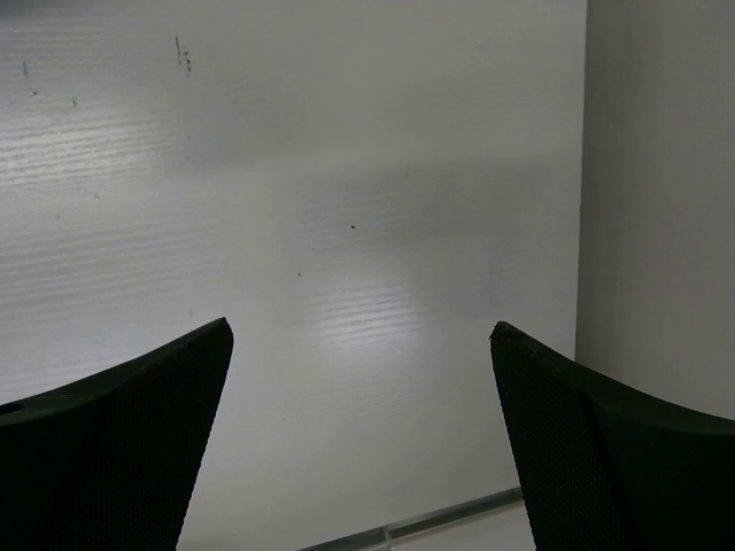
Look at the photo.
The estimated depth of the spot at pixel <357, 133> from the camera is 255 mm.
The z-distance from the camera to the spot at pixel <564, 264> is 314 mm.
distance from the spot at pixel <317, 504> to the spot at pixel <179, 515> is roughly 237 mm
The spot at pixel <179, 141> lies at roughly 235 mm from the camera.
Of the spot at pixel <317, 504> and the spot at pixel <179, 515>, the camera is farther from the spot at pixel <317, 504>.
Along the camera's viewing axis, the spot at pixel <121, 278> is 248 mm out.
The spot at pixel <348, 359> lies at roughly 296 mm from the camera.
